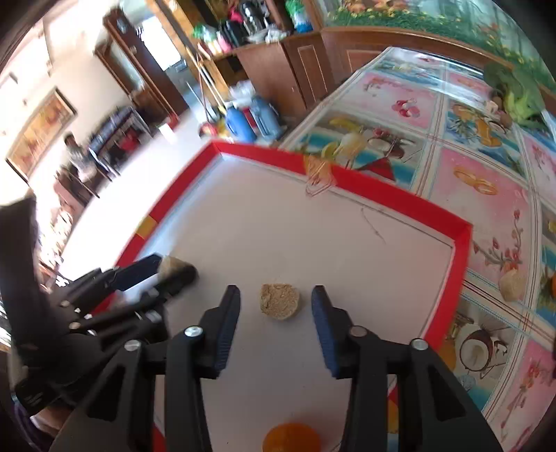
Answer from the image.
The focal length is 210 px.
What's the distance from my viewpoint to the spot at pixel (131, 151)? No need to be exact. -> 2886 mm
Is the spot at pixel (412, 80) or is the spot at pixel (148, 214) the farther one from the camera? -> The spot at pixel (412, 80)
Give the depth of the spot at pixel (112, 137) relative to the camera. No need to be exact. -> 2185 mm
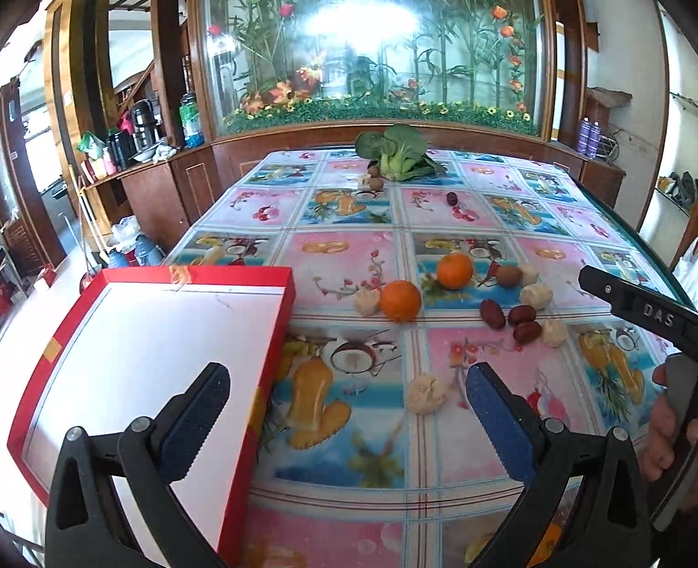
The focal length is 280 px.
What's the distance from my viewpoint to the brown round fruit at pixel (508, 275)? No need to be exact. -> 234 mm
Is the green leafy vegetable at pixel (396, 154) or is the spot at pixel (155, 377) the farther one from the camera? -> The green leafy vegetable at pixel (396, 154)
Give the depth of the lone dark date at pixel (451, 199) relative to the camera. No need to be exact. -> 367 mm
